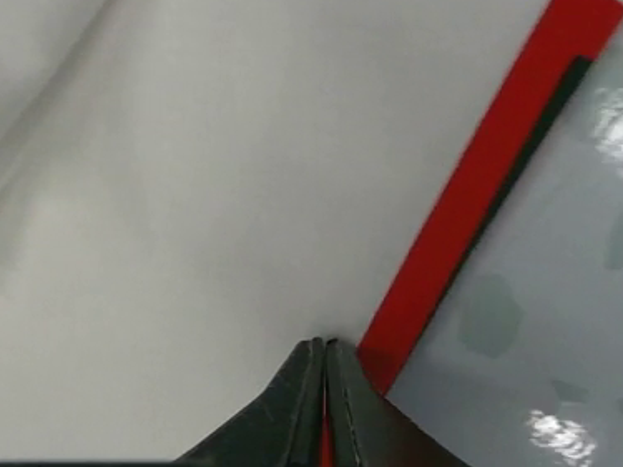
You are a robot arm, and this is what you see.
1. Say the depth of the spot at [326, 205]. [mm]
It's about 141 mm away.
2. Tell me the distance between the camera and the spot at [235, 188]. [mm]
It's about 146 mm away.
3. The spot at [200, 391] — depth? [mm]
161 mm or so.
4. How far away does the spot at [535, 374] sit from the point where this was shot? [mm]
I'd estimate 138 mm.
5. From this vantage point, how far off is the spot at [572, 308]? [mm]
133 mm, roughly.
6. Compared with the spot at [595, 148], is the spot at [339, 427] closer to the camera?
yes
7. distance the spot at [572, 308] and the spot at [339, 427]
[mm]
Straight line: 66 mm.
